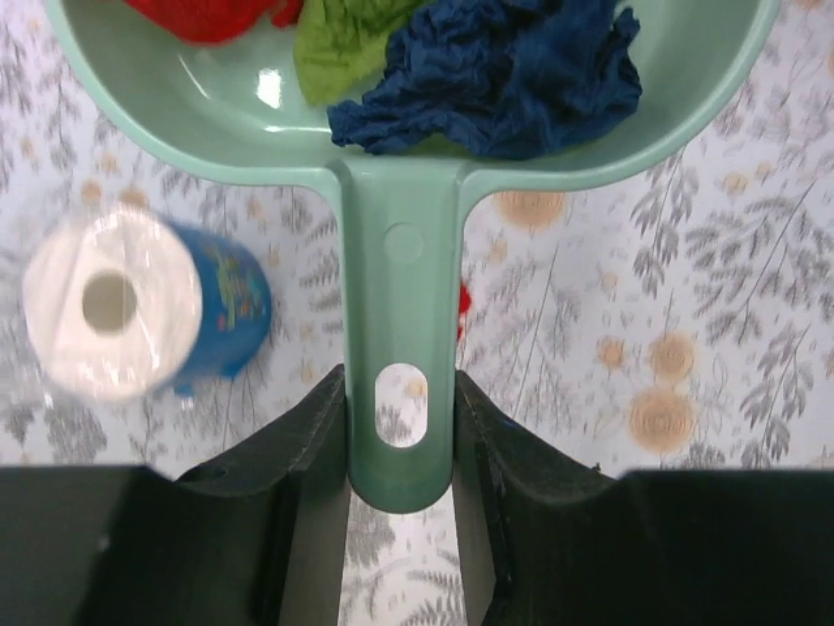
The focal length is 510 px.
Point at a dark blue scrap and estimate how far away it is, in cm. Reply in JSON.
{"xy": [508, 72], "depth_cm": 10.7}
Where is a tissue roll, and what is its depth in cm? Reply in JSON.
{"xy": [117, 307], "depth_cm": 28.1}
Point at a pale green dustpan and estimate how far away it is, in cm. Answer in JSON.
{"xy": [249, 91], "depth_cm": 12.7}
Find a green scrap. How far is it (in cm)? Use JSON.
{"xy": [345, 39], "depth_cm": 11.9}
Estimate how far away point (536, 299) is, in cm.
34.7
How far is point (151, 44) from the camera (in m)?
0.117
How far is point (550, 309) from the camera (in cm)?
34.6
